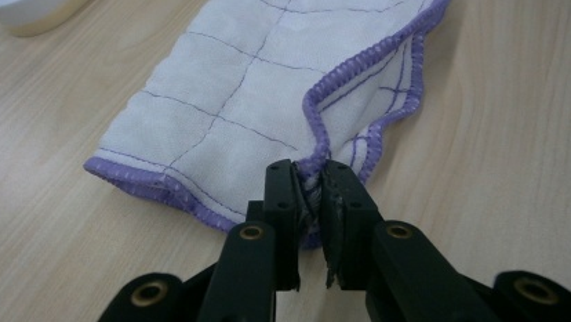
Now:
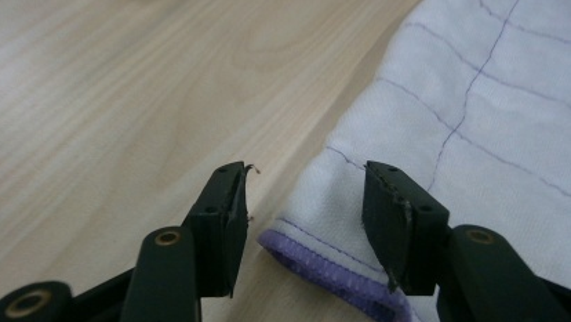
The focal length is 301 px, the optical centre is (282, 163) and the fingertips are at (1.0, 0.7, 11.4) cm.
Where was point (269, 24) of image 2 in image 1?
[134, 27]
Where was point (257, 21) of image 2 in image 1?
[124, 28]
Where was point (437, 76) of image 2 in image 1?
[234, 19]
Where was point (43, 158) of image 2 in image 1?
out of view
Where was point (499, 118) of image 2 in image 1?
[292, 37]
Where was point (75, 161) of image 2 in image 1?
out of view
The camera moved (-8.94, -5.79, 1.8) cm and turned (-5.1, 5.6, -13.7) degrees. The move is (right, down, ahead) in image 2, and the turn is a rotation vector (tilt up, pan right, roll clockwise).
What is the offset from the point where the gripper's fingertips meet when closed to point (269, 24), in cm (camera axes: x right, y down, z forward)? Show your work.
Same point in image 1: (134, 27)
Lens distortion: small
With the camera's turn undone = (134, 27) rotated by (5.1, -5.6, 13.7) degrees = (131, -54)
Parallax in x = 131 - 269 = -138 px
Pixels from centre = 131 - 282 = -151 px
Depth = (focal length · move right - pixels from centre · move ahead) / parallax = (301 · (-8.94) - (-151) · 1.8) / (-138) = (-2690.94 - (-271.8)) / (-138) = -2419.14 / (-138) = 17.5 cm
Right of the camera = (x - centre x) · depth / focal length = (269 - 282) · 17.5 / 301 = -0.8 cm
Down from the camera = (y - centre y) · depth / focal length = (24 - 163) · 17.5 / 301 = -8.1 cm
From the fingertips = (right, down, depth) - fingertips = (-0.8, -8.1, 17.5) - (1.0, 0.7, 11.4) = (-1.8, -8.8, 6.1) cm
Would the fingertips close on that exact spot? no
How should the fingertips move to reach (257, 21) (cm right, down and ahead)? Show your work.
Same point in image 1: (124, 28)
Lens distortion: small
With the camera's turn undone = (124, 28) rotated by (5.1, -5.6, 13.7) degrees = (120, -56)
Parallax in x = 120 - 257 = -137 px
Pixels from centre = 120 - 282 = -162 px
Depth = (focal length · move right - pixels from centre · move ahead) / parallax = (301 · (-8.94) - (-162) · 1.8) / (-137) = (-2690.94 - (-291.6)) / (-137) = -2399.34 / (-137) = 17.5 cm
Right of the camera = (x - centre x) · depth / focal length = (257 - 282) · 17.5 / 301 = -1.5 cm
Down from the camera = (y - centre y) · depth / focal length = (21 - 163) · 17.5 / 301 = -8.3 cm
From the fingertips = (right, down, depth) - fingertips = (-1.5, -8.3, 17.5) - (1.0, 0.7, 11.4) = (-2.5, -9.0, 6.1) cm
Would the fingertips close on that exact spot? no
